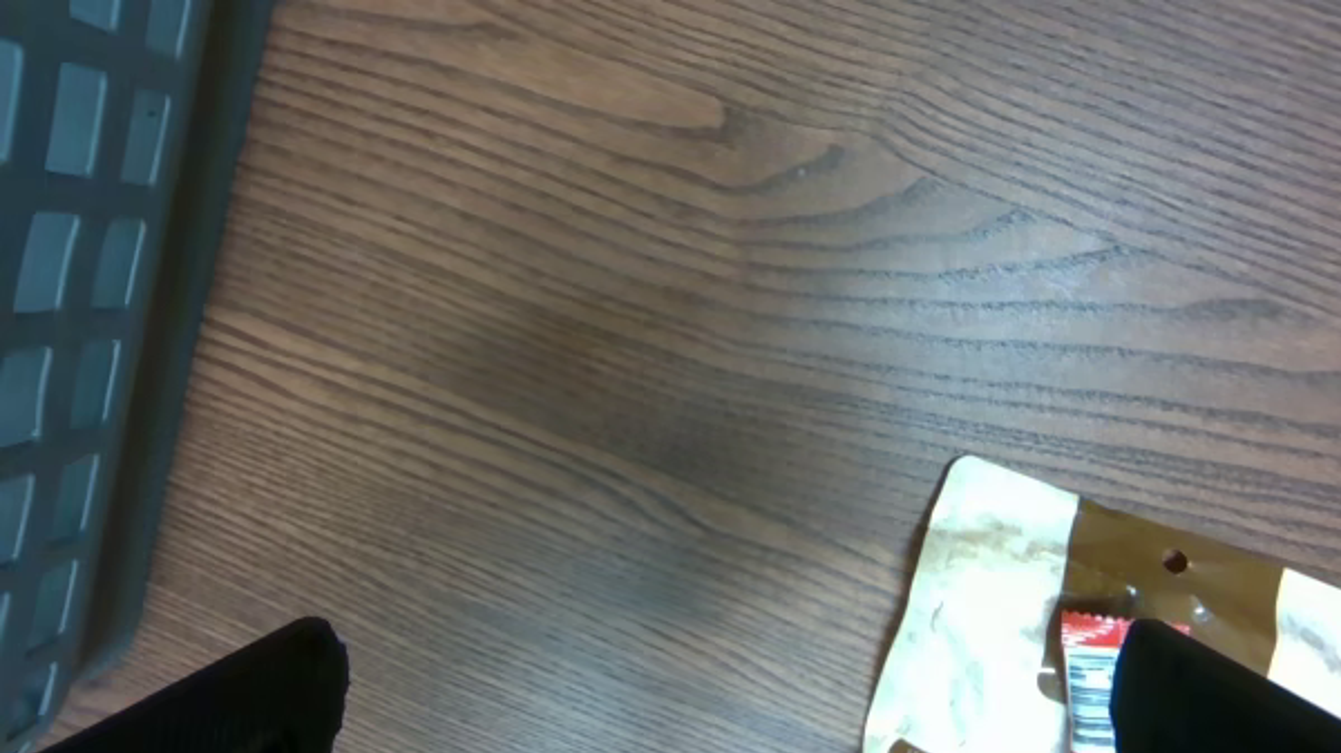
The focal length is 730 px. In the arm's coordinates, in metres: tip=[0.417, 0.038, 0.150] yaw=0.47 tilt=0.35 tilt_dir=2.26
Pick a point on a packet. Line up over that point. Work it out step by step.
Packet: pixel (1031, 557)
Going straight down, the gripper lands at: (753, 452)
Offset right in the picture ≈ 0.094 m
Offset up in the picture ≈ -0.033 m
Picture right, in the arm's axes = (cos(yaw), sin(yaw)) = (cos(0.47), sin(0.47)) = (0.892, 0.453)
Picture up, in the arm's axes = (-sin(yaw), cos(yaw)) = (-0.453, 0.892)
Move = offset right × picture right + offset up × picture up = 0.094 × (0.892, 0.453) + (-0.033) × (-0.453, 0.892) = (0.099, 0.013) m
New position = tip + move = (0.417, 0.038) + (0.099, 0.013) = (0.516, 0.051) m
Length of the move = √(0.099² + 0.013²) = 0.100 m
Lined up to begin with (within 0.02 m)? 0.100 ≥ 0.02, so no
